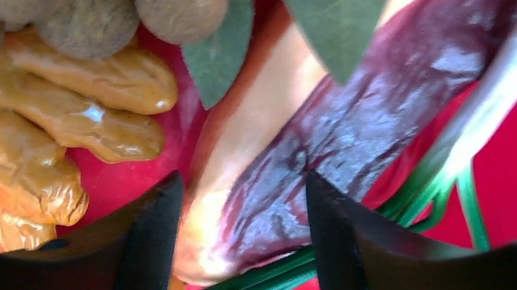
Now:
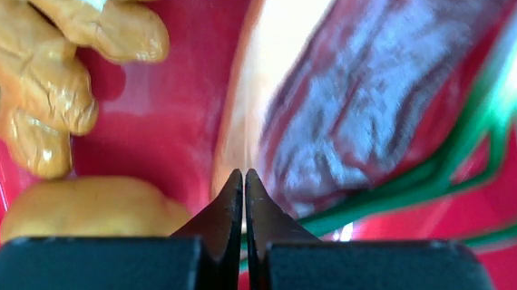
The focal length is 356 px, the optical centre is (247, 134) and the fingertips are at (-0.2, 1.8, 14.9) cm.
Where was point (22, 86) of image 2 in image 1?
[11, 193]
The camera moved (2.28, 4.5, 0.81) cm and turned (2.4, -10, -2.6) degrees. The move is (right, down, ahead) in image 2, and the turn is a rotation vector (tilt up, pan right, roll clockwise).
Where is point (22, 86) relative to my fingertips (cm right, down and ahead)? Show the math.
Match in image 1: (11, 193)
Lens distortion: small
With the camera's turn undone = (11, 193) rotated by (-2.4, 10, 2.6) degrees = (88, 194)
Disparity in y = 194 - 86 = 108 px
Pixels from centre = 194 - 134 = 60 px
Depth = (focal length * move down - pixels from centre * move ahead) / disparity = (356 * 4.5 - 60 * 0.81) / 108 = (1602 - 48.6) / 108 = 1553.4 / 108 = 14.4 cm
Right of the camera = (x - centre x) * depth / focal length = (22 - 247) * 14.4 / 356 = -9.1 cm
Down from the camera = (y - centre y) * depth / focal length = (86 - 134) * 14.4 / 356 = -1.9 cm
From the fingertips = (right, down, depth) - fingertips = (-9.1, -1.9, 14.4) - (-0.2, 1.8, 14.9) = (-8.9, -3.7, -0.5) cm
Between the fingers? no
